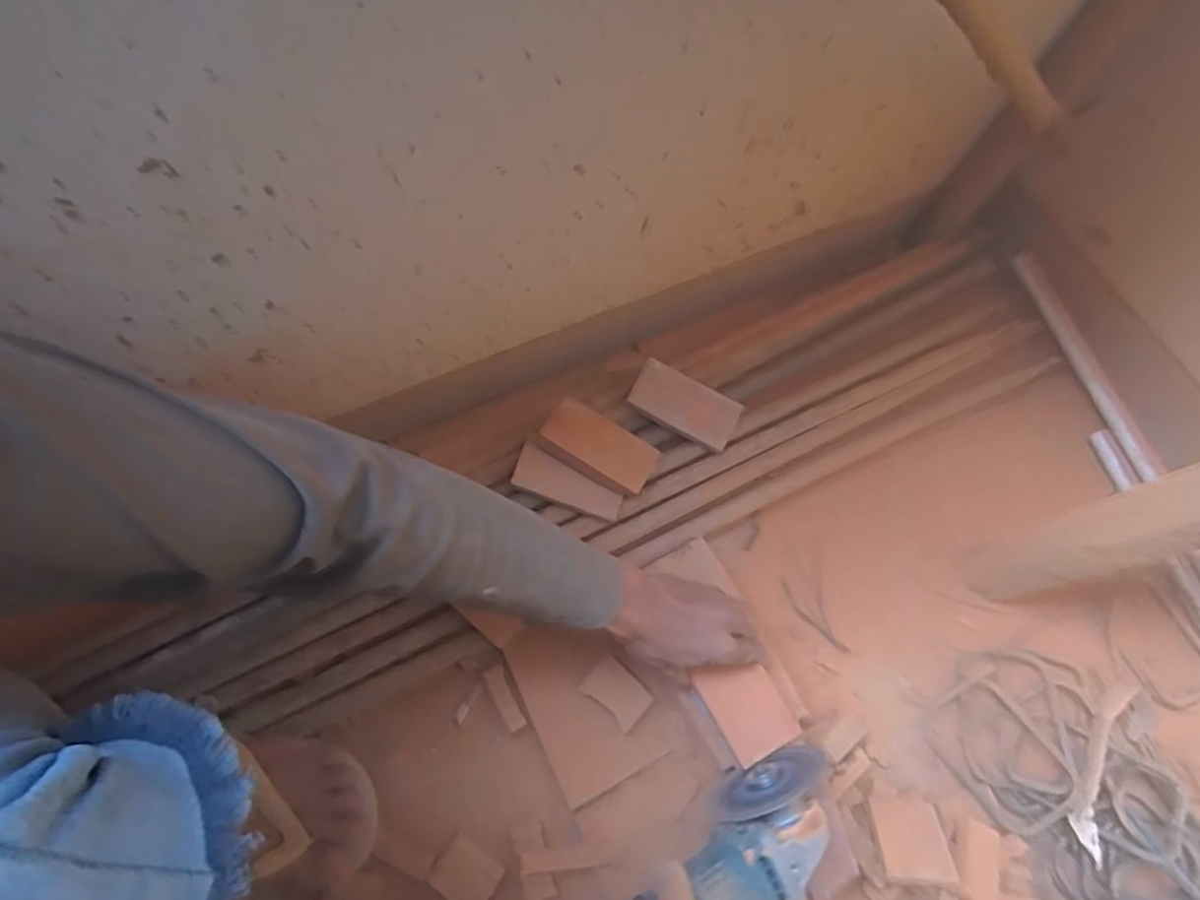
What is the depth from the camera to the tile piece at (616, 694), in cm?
58.7
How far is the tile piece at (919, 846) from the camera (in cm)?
53.3
